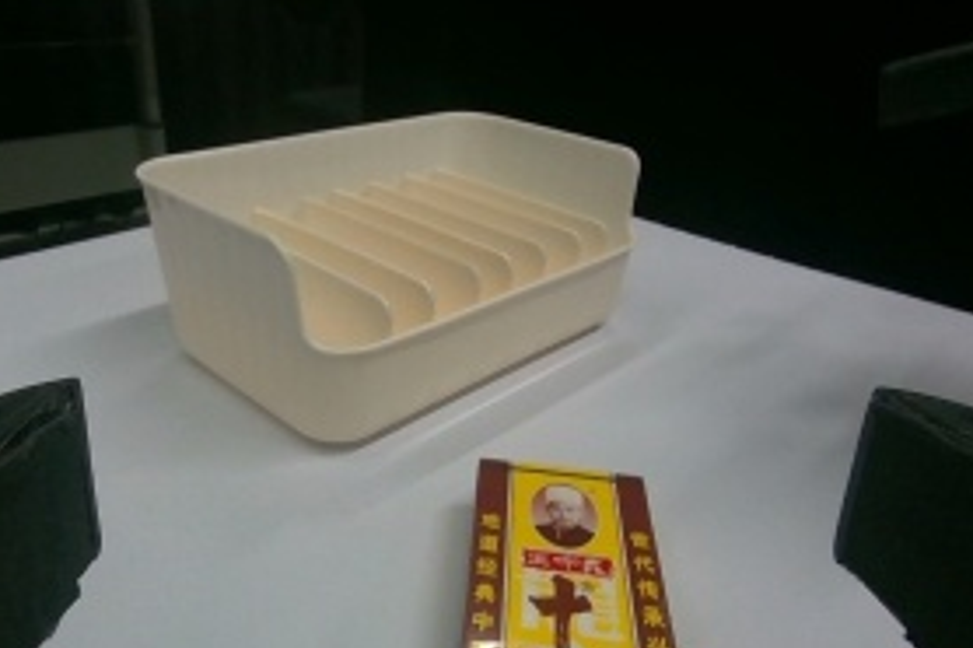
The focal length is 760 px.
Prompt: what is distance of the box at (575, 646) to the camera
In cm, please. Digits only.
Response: 20.5

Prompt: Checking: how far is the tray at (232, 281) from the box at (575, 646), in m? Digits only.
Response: 0.186

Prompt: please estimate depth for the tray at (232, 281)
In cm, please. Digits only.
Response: 30.2

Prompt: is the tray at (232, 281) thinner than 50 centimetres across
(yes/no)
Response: Yes.

